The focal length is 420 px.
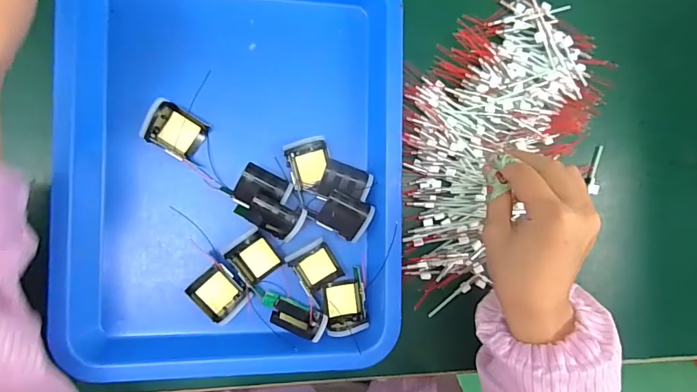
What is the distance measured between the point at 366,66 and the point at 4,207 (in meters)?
0.280

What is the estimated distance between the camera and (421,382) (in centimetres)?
37.8

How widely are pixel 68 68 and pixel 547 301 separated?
0.379 meters

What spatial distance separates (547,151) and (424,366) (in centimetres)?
23.6

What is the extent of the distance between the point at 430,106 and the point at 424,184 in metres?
0.069

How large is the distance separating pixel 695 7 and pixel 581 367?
1.331ft

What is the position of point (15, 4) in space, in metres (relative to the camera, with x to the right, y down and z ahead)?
(-0.164, -0.095, 0.209)

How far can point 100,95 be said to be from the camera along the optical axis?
13.19 inches

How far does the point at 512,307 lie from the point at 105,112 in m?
0.343

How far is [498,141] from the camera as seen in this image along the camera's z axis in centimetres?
38.1

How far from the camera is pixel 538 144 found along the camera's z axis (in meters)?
0.398

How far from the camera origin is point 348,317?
362mm

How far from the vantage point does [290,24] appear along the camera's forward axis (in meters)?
0.368

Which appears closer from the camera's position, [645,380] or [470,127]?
[470,127]

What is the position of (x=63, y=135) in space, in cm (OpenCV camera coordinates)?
(-21.0, -4.4, 31.1)

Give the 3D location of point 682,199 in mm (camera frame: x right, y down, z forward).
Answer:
(343, 4, 434)

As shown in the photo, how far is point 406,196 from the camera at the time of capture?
382 mm

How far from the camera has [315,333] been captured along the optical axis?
33.2 centimetres

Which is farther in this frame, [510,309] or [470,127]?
[470,127]

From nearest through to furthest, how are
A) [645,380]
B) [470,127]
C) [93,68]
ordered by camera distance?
1. [93,68]
2. [470,127]
3. [645,380]

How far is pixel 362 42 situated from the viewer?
0.375m

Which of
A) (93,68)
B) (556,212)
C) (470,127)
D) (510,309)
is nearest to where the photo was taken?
(556,212)

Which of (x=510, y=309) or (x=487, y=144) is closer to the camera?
(x=510, y=309)
